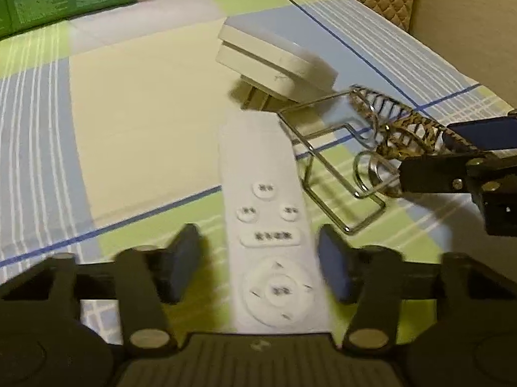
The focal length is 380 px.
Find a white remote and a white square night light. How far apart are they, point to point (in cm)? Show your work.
White remote: at (264, 173), depth ≈ 17.7 cm
White square night light: at (269, 63), depth ≈ 20.0 cm
Offset across the image ≈ 5.7 cm
Depth offset = 20.0 − 17.7 = 2.3 cm
Straight-line distance = √(offset across the image² + depth offset²) = √(5.7² + 2.3²) = 6.1 cm
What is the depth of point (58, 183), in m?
0.186
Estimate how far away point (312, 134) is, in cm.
22.5
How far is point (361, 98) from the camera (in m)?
0.243
